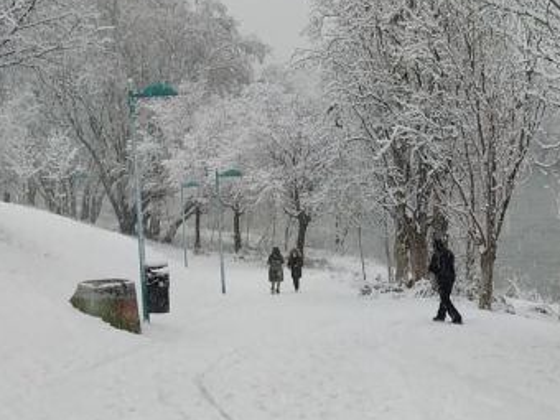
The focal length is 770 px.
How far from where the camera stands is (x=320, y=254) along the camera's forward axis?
47.2 meters

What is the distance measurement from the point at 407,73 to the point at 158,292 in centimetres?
866

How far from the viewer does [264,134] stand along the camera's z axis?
3742cm

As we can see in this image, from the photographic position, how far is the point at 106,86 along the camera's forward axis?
1608 inches

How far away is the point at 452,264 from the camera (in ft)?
44.8

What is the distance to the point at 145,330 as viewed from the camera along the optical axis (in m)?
15.1

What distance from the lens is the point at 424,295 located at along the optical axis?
19.1m

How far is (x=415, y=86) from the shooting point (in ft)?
66.5

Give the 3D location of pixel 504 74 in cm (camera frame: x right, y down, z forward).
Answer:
(513, -311, 1710)

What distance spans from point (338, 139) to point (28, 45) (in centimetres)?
1111

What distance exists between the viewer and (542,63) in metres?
10.3

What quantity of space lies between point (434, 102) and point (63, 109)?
27.2 meters

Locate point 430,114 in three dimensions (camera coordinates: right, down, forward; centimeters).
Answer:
(381, -240, 1915)

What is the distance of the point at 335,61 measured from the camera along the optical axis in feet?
73.1

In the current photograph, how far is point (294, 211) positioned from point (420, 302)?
1971 cm

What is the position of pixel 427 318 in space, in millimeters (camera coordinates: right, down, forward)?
(2829, 2078, 14444)
